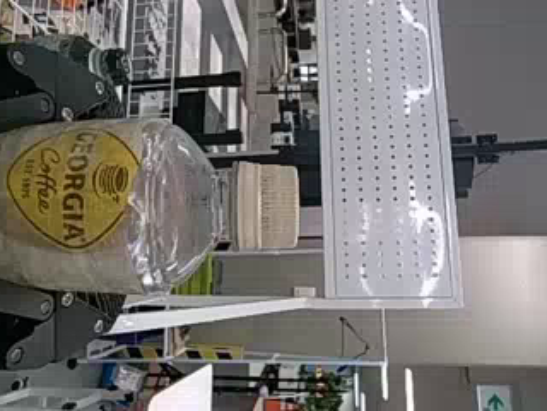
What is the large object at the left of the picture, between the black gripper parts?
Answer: A clear plastic Georgia Coffee bottle.
Along the viewing direction, how far away is the surface at (x=65, y=160), in centimetres?
Answer: 9.9 centimetres
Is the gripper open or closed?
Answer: The gripper is partly open, with its jaws apart on either side of an object.
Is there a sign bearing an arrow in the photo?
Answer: Yes, a sign bearing an arrow is visible.
How far back from the lens is the surface at (x=69, y=269), in centimetres?
Answer: 10.2 centimetres
distance camera the pale-capped bottle @ (x=77, y=201)
I need it in centimetres.
Answer: 9.7 centimetres
